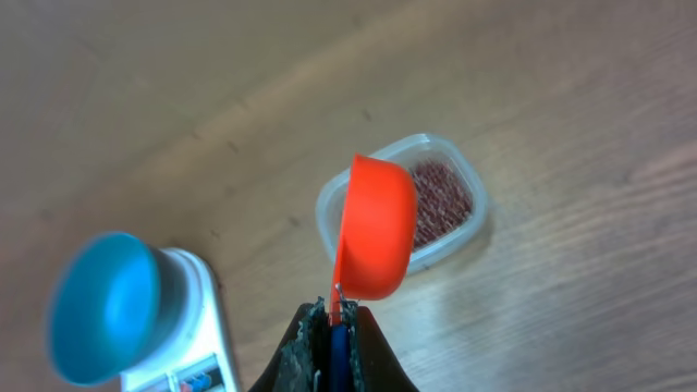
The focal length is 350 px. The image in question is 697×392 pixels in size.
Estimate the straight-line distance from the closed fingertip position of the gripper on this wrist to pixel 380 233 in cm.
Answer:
4.0

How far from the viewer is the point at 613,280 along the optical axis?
1.059ft

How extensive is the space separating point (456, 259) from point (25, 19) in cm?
55.2

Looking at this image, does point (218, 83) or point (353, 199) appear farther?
point (218, 83)

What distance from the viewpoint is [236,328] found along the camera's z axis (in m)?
0.444

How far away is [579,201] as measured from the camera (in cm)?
35.3

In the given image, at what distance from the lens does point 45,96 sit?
0.479m

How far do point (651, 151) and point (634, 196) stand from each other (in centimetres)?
5.0

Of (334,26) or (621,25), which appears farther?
(334,26)

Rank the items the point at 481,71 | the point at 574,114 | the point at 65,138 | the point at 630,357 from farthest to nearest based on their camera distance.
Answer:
the point at 65,138, the point at 481,71, the point at 574,114, the point at 630,357

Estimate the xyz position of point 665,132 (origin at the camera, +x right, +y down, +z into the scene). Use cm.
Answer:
(31.7, -6.1, 34.7)

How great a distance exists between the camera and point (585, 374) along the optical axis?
30.8cm

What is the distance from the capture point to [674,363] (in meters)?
0.290

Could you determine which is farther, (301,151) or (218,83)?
(218,83)

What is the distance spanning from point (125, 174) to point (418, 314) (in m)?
0.553

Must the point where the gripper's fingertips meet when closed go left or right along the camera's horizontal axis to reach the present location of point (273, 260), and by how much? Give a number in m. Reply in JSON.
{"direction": "left", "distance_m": 0.093}

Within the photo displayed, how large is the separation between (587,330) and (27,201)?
86.2 centimetres

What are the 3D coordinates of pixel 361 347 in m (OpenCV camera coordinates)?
(0.003, 0.030, 0.068)

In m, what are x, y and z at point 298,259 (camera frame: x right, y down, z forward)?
(-0.059, 0.082, 0.444)

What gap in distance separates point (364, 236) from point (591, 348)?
0.309m

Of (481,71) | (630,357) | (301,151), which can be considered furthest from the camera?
(301,151)

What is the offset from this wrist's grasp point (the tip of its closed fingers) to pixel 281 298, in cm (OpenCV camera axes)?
(-7.9, 9.4, 34.0)

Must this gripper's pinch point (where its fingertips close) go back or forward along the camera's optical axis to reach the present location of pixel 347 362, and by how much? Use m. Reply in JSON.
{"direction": "back", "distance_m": 0.022}

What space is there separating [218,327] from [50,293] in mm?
374

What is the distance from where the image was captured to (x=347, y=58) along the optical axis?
0.527 metres

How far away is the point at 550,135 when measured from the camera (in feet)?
1.263

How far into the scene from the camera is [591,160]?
14.23 inches
